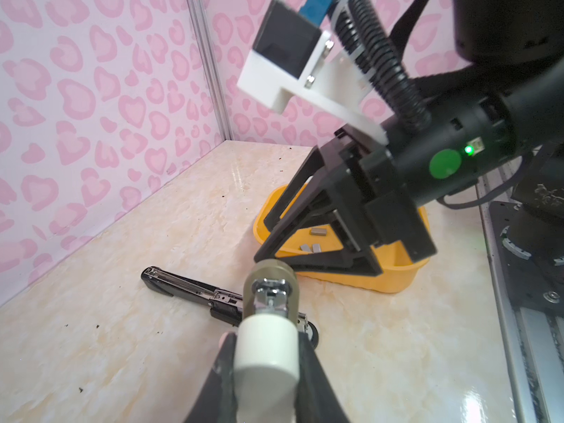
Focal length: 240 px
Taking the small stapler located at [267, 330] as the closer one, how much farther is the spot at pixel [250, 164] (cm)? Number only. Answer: 60.5
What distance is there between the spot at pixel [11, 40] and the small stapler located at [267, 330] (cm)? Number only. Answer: 63.1
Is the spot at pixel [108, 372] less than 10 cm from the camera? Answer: No
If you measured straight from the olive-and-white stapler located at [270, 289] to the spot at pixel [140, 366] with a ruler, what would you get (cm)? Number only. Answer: 30.6
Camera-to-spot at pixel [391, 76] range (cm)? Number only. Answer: 10.8
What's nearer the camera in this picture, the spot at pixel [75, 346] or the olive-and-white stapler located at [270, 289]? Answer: olive-and-white stapler located at [270, 289]
